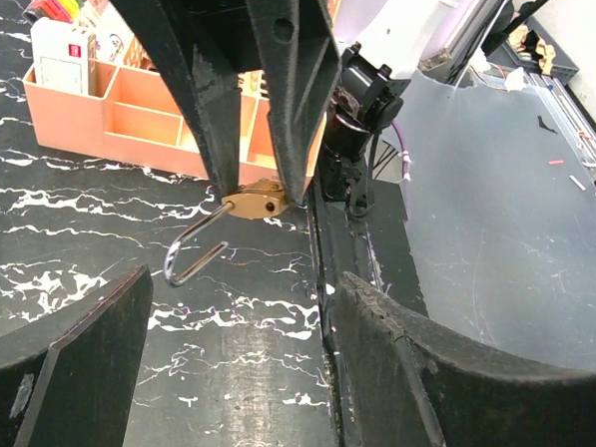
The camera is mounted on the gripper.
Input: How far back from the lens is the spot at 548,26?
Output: Close to 2.716 meters.
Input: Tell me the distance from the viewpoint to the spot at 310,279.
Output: That's 0.482 meters.
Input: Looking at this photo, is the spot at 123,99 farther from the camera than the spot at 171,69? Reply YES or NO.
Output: YES
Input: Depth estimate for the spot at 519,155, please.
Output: 0.760 meters from the camera.
